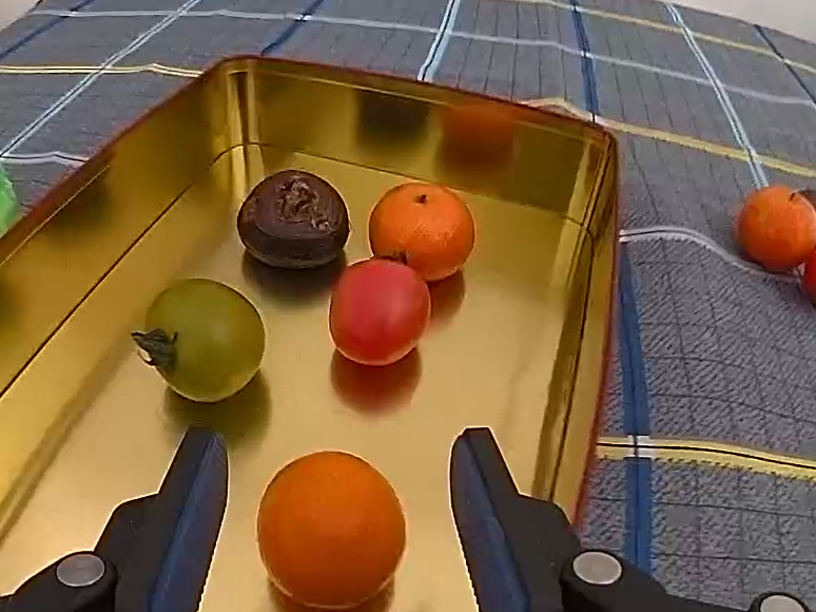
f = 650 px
**Is the red tomato located at [380, 310] sitting left or right of the green tomato located at [206, 339] in the photo?**
right

**Keeping the green tomato located at [206, 339] where it is, which way must the orange located at [332, 529] be moved to reach it, right or left?**
left

**Quick one: the red tomato located at [380, 310] wider than 2 cm?**
yes

**Hey, how would you shift the dark brown wrinkled fruit located at [293, 217] so it ends up where the red tomato located at [380, 310] is? Use the camera's left/right, up/down and forward/back.**
2.9 cm to the right, then 3.2 cm down, then 3.6 cm back

**Based on the image, is the dark brown wrinkled fruit located at [293, 217] less than 7 cm across?**
yes

**In comparison to the orange located at [332, 529], how is the dark brown wrinkled fruit located at [293, 217] placed relative to the camera: closer or farther?**
farther

**Is the green tomato located at [206, 339] narrow enough for the robot's fingers, which open to 2.6 cm?**
no

